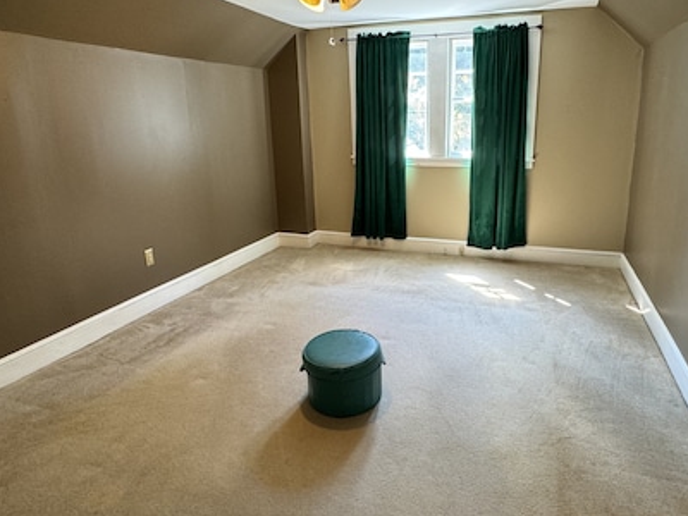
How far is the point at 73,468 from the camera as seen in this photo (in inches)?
80.9

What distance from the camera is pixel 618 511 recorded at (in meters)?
1.60

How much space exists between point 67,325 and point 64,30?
1753 mm

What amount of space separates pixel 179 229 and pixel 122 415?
1.75 meters

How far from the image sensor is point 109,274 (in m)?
3.26

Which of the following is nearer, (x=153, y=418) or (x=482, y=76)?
(x=153, y=418)

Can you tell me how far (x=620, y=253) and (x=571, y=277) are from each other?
1.90 feet

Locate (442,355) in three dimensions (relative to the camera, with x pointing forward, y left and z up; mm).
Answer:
(2729, -614, -581)

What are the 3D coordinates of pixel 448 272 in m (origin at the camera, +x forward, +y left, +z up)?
(4.06, -0.97, -0.12)

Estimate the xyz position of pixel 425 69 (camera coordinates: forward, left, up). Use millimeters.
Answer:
(4099, -786, 1780)

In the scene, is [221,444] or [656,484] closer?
[656,484]

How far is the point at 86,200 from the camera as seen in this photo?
3.07m

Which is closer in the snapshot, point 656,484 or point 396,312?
point 656,484

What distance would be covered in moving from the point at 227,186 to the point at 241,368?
6.74 ft

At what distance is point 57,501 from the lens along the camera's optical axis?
190 cm

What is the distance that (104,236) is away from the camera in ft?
10.5

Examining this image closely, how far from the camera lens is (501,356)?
2659 mm

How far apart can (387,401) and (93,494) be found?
1266 millimetres

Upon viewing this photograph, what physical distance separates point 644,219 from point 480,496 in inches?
99.9

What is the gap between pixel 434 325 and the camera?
310cm

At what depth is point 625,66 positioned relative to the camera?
3445mm

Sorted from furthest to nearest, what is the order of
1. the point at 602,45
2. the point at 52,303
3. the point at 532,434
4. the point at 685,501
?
the point at 602,45
the point at 52,303
the point at 532,434
the point at 685,501

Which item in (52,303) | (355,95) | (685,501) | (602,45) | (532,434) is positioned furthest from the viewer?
(355,95)
